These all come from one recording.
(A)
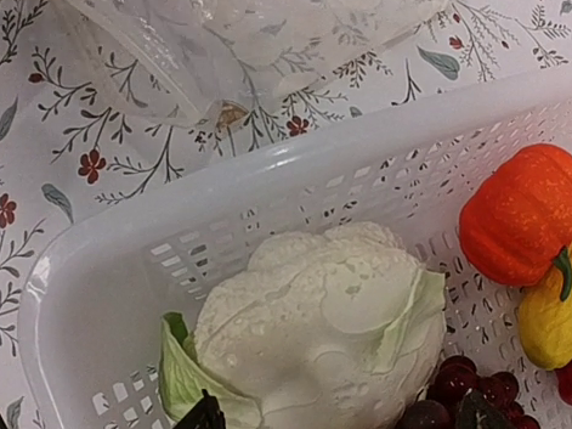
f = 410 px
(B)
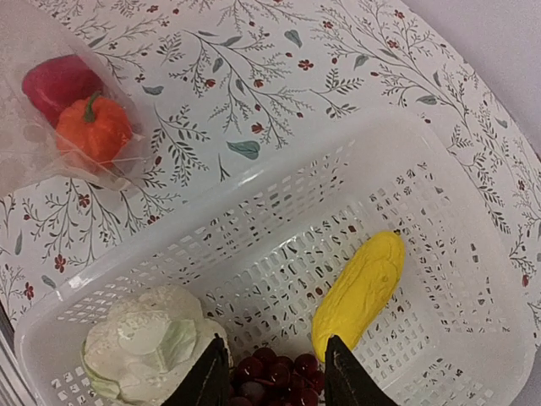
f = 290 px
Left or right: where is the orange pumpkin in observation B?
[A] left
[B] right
[A] left

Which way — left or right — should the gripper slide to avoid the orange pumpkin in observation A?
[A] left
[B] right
[A] left

